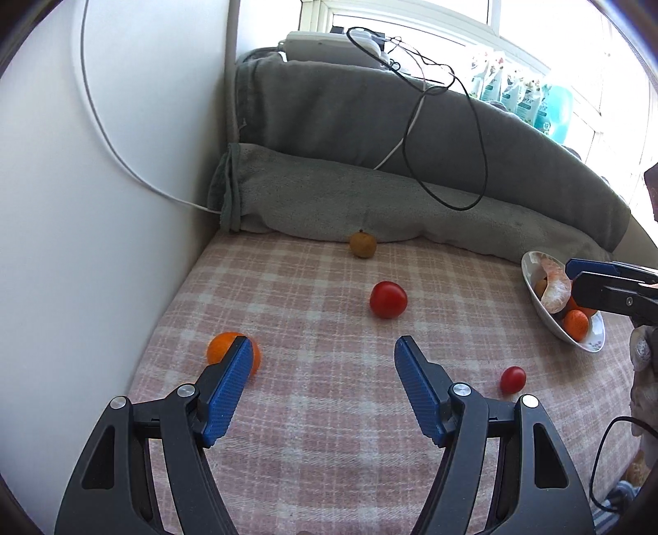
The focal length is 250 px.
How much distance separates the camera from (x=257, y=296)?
22.1cm

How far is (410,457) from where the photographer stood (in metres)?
0.127

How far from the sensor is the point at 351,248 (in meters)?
0.268

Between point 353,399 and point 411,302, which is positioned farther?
point 411,302

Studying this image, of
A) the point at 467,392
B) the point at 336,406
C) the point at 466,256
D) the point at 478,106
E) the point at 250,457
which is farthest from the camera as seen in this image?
the point at 466,256

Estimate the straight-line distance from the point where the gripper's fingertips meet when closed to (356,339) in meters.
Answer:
0.075

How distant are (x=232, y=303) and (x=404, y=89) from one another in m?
0.293

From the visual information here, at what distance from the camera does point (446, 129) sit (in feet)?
0.808

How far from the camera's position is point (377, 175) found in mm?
279

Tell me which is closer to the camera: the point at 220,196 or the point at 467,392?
the point at 467,392

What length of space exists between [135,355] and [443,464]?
0.723ft

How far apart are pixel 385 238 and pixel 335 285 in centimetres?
9.7

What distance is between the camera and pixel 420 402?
0.259 feet

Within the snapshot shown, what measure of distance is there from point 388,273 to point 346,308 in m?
0.069

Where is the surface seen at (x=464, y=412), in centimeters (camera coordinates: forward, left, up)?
(6.2, -4.4, -4.4)

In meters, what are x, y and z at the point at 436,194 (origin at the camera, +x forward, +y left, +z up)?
(0.270, -0.134, 0.094)

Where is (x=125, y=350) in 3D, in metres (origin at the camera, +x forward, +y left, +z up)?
(0.147, 0.157, -0.060)

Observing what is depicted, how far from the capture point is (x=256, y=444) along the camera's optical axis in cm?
12.8

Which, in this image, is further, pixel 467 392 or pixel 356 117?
pixel 356 117

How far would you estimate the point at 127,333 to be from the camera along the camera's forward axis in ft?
0.495

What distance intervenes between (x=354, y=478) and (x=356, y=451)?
19 millimetres

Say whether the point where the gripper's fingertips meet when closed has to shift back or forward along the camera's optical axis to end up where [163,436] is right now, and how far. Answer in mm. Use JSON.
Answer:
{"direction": "back", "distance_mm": 82}

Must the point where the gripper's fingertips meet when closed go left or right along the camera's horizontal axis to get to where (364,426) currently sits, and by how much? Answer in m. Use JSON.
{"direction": "right", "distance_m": 0.027}

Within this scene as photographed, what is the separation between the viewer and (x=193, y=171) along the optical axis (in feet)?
0.746

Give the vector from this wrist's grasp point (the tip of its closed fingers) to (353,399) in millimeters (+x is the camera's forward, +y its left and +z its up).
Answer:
(29, -21, -53)

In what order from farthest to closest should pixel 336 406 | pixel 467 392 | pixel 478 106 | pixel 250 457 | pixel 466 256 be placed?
pixel 466 256 → pixel 478 106 → pixel 336 406 → pixel 250 457 → pixel 467 392

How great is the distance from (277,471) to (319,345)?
101 mm
